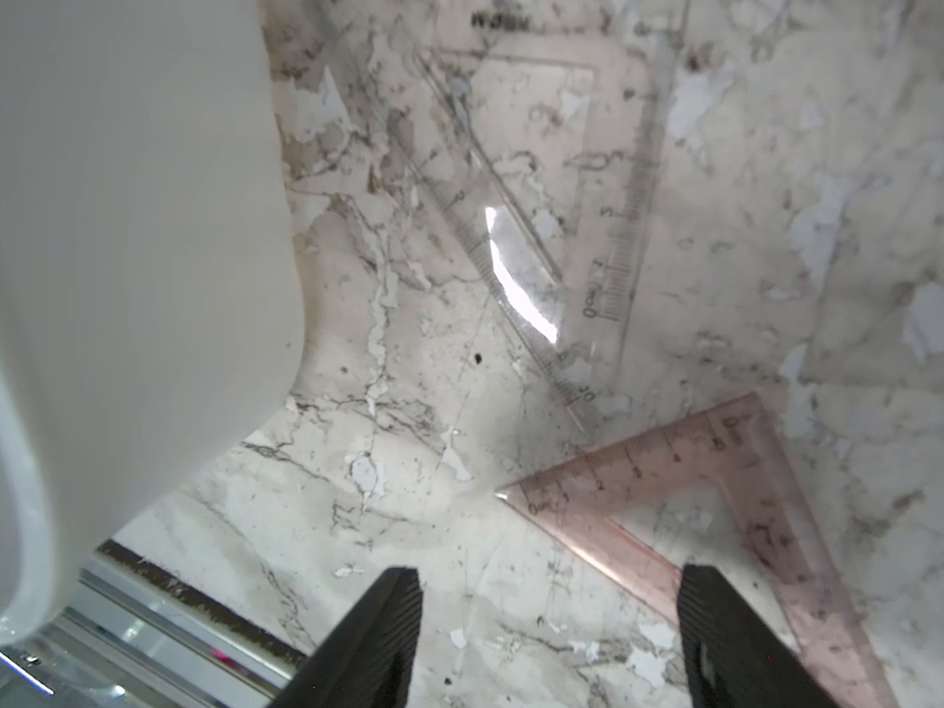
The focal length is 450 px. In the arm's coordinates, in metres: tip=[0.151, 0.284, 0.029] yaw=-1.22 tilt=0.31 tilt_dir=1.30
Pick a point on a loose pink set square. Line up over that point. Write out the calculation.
Loose pink set square: pixel (712, 473)
Spot straight below the gripper: (564, 523)
Offset right in the picture: about 0.034 m
Offset up in the picture: about 0.020 m
Picture right, in the arm's axes = (cos(yaw), sin(yaw)) = (cos(-1.22), sin(-1.22)) = (0.344, -0.939)
Picture up, in the arm's axes = (-sin(yaw), cos(yaw)) = (0.939, 0.344)
Move = offset right * picture right + offset up * picture up = 0.034 * (0.344, -0.939) + 0.020 * (0.939, 0.344) = (0.030, -0.025) m
Target = tip + move = (0.151, 0.284) + (0.030, -0.025) = (0.181, 0.259) m
Length of the move = sqrt(0.030^2 + (-0.025)^2) = 0.039 m
Lined up already (within 0.02 m)? 0.039 >= 0.02, so no
